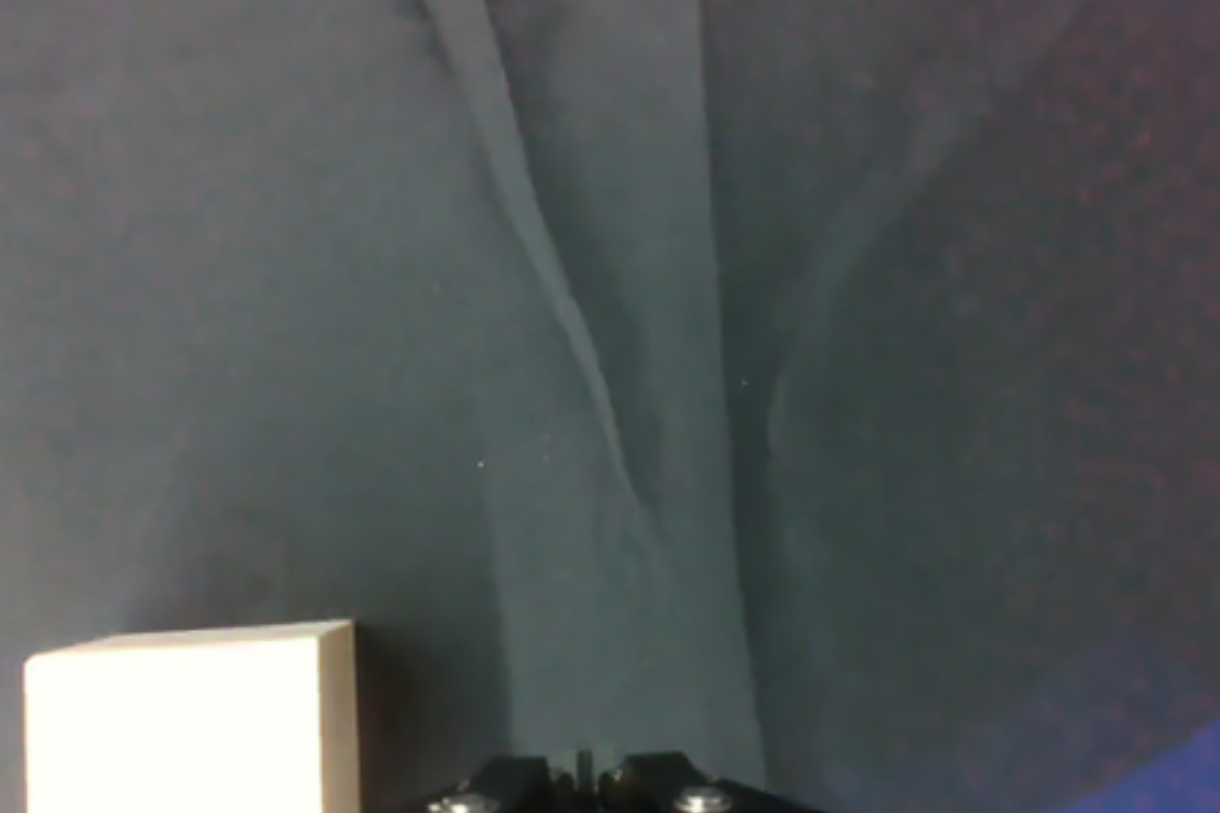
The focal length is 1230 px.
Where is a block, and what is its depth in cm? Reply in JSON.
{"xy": [192, 727], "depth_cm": 26.0}
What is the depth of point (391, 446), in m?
0.325
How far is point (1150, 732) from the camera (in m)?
0.330
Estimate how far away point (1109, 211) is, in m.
0.344
